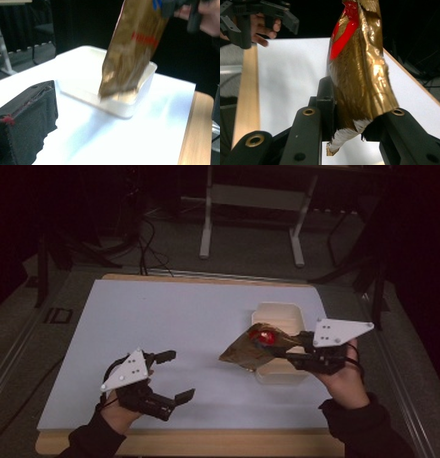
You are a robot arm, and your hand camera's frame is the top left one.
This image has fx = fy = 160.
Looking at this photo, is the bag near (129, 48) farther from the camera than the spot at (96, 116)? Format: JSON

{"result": false}

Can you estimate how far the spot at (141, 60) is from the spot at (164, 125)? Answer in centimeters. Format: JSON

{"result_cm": 19.2}

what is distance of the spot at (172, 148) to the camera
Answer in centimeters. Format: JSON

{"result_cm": 30.3}

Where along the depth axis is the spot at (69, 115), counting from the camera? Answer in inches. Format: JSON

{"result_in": 14.6}

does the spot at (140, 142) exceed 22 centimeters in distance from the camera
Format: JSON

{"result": true}

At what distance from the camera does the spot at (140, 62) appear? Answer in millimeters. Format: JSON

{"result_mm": 229}

